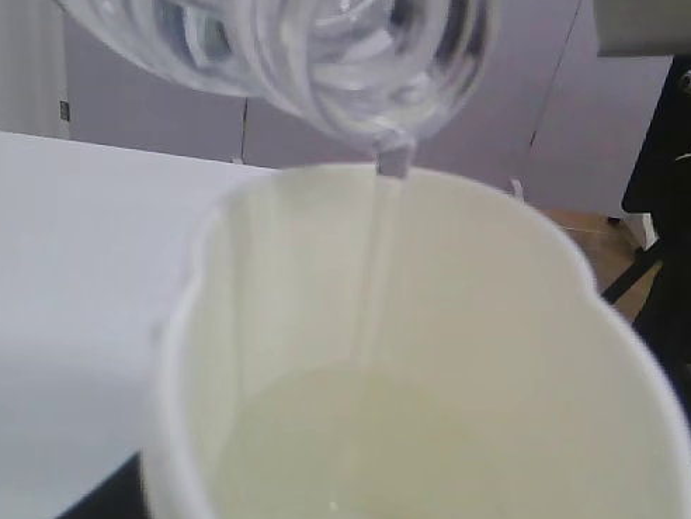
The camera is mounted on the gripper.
distance from camera to pixel <181, 187>?
Answer:
0.45 metres
How far would I have to move to get from pixel <663, 125> to pixel <181, 187> in a straight line?
Answer:
1.06 metres
Checking: how far is pixel <649, 199> from my camera right now?
Answer:
1.35 metres
depth from camera for pixel <663, 125>
Answer:
1.24 metres
Roughly how much farther back than pixel <41, 363> is pixel <190, 172>?
Answer:
0.17 metres
depth of pixel <614, 225>
Answer:
2.13 metres
